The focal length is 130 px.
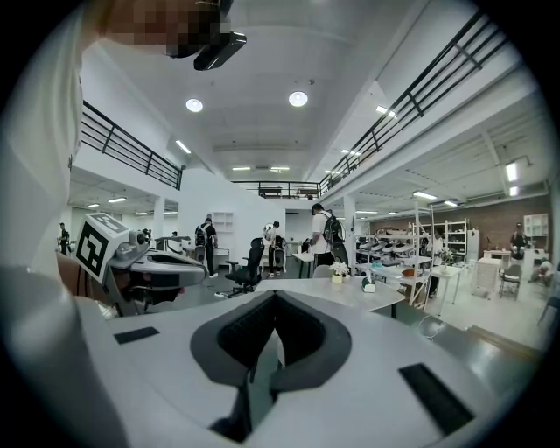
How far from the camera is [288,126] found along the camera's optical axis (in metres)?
5.219

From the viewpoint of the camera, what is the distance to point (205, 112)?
3.991m

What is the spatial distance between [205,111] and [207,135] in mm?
1513

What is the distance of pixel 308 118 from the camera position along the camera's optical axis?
465.8cm

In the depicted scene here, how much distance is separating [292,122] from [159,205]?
6142 millimetres

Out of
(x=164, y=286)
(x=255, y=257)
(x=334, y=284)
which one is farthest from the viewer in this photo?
(x=255, y=257)

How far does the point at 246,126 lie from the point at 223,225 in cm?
464.8

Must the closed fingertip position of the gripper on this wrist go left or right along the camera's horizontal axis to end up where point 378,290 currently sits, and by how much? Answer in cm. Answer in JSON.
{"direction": "right", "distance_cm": 87.3}

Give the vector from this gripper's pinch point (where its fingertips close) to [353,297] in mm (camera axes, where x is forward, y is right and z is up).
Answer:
(744, 580, -498)

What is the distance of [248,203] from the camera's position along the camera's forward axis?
14.609 ft

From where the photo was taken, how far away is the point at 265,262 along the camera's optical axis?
14.242 feet

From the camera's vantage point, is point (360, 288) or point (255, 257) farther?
point (255, 257)

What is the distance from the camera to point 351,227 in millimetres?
3511

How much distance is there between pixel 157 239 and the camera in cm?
292.6

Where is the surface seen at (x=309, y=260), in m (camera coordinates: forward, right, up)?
(2.283, 0.565, -0.624)

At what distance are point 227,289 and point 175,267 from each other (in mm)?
3041

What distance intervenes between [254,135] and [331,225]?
20.248 feet

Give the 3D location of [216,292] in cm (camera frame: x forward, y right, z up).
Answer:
(233.8, -122.1, -134.5)

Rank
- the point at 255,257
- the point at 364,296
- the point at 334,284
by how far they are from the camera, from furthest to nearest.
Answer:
1. the point at 255,257
2. the point at 334,284
3. the point at 364,296

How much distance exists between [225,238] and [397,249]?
4621 millimetres

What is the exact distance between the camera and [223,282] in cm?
306.5

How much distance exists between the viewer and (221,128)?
5061mm

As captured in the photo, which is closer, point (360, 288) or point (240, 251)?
point (360, 288)

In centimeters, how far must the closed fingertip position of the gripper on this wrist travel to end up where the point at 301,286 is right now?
118.4

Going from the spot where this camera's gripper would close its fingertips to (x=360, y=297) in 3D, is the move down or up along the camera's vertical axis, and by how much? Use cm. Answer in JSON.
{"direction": "down", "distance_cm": 49.8}

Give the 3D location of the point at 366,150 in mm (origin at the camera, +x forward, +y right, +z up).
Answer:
(2757, 2281, 1948)

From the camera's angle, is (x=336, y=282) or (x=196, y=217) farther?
(x=196, y=217)
